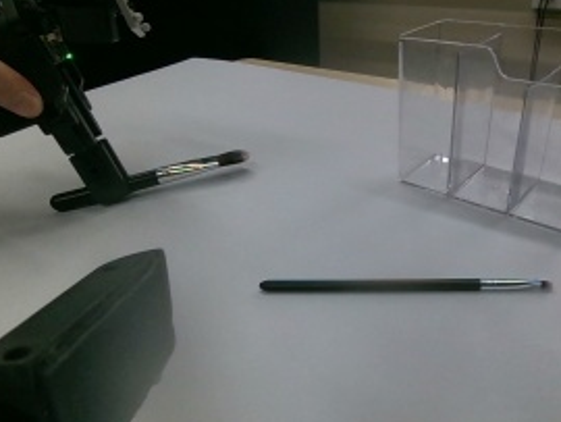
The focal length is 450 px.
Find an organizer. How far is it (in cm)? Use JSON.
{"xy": [518, 90], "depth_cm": 24.1}
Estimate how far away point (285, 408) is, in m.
0.181
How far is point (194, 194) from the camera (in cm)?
33.1
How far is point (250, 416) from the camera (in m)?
0.179
